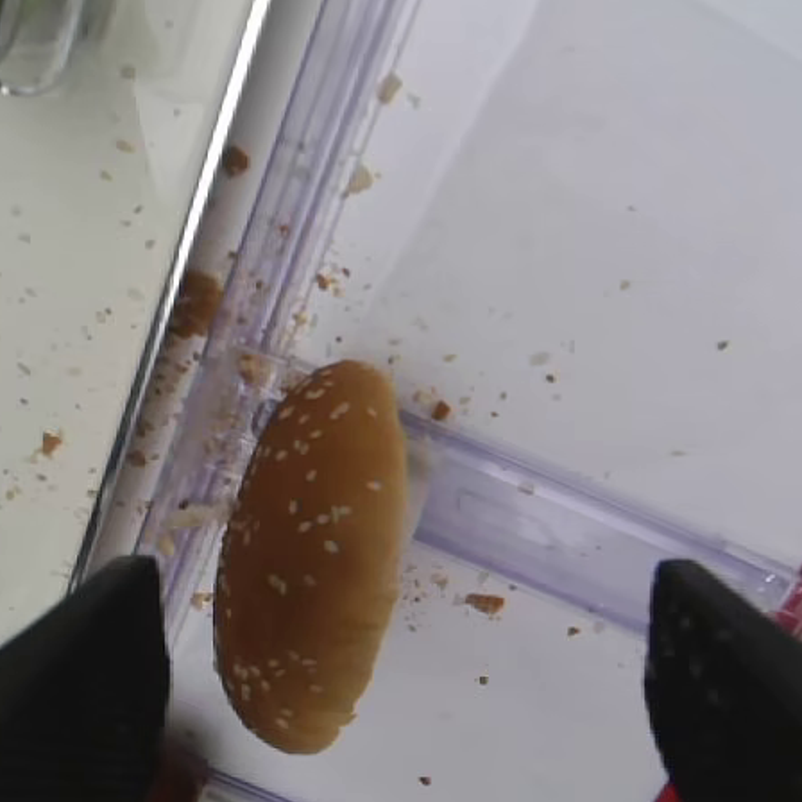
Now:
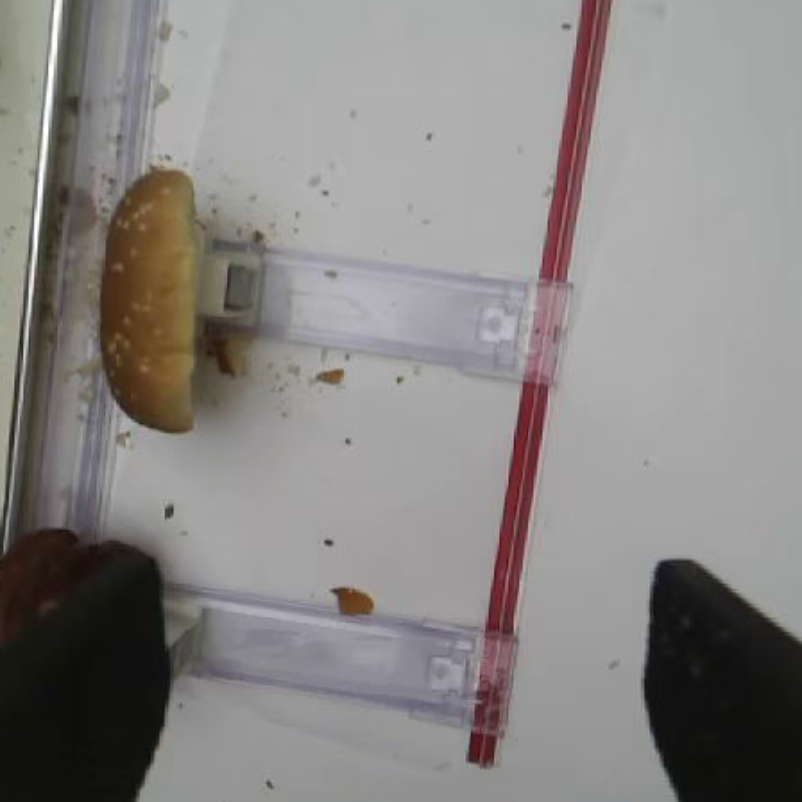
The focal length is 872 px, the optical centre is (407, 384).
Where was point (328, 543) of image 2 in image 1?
[423, 780]
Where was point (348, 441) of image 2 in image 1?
[483, 680]
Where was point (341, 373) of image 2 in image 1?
[499, 602]
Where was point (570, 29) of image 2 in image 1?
out of view
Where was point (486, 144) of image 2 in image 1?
[799, 380]
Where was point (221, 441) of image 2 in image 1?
hidden
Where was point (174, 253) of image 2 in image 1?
[369, 595]
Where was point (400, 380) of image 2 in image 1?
[573, 632]
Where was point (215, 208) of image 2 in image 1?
[394, 357]
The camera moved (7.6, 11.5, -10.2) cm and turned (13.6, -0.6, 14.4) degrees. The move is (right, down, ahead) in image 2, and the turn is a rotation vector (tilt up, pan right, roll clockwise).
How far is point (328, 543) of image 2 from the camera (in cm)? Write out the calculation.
Match in image 1: (423, 780)
Lens distortion: small
Without the rotation = (423, 780) rotated by (-13.6, 0.6, -14.4) degrees = (577, 1042)
Parallax in y = 1042 - 543 = 499 px
Pixels from centre = 1042 - 384 = 658 px
Depth = (focal length × move down - pixels from centre × move ahead) / parallax = (872 × 11.5 - 658 × (-10.2)) / 499 = (10028 - (-6711.6)) / 499 = 16739.6 / 499 = 33.5 cm
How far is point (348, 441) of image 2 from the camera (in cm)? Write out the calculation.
Match in image 1: (483, 680)
Lens distortion: small
Without the rotation = (483, 680) rotated by (-13.6, 0.6, -14.4) degrees = (609, 900)
Parallax in y = 900 - 441 = 459 px
Pixels from centre = 900 - 384 = 516 px
Depth = (focal length × move down - pixels from centre × move ahead) / parallax = (872 × 11.5 - 516 × (-10.2)) / 459 = (10028 - (-5263.2)) / 459 = 15291.2 / 459 = 33.3 cm
